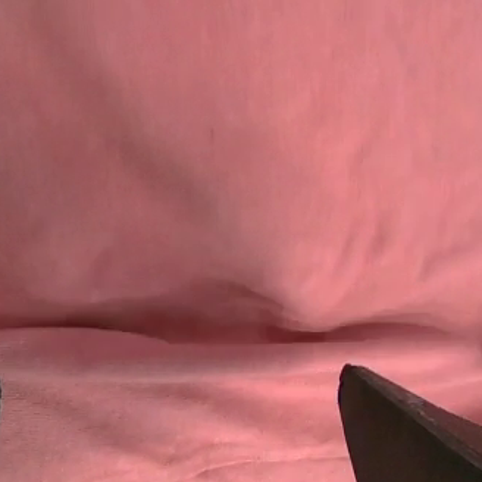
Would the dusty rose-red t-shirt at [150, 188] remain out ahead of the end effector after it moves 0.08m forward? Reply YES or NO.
NO.
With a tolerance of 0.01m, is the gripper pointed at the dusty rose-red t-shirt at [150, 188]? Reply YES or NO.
NO.
